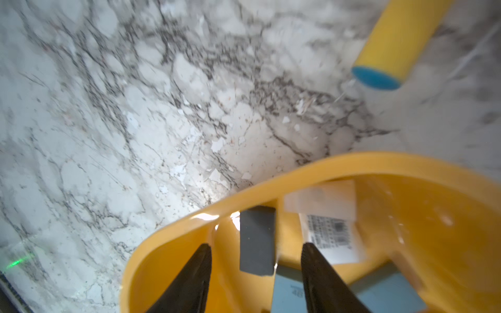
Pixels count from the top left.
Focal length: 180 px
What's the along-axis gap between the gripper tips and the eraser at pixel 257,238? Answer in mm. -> About 23 millimetres along the axis.
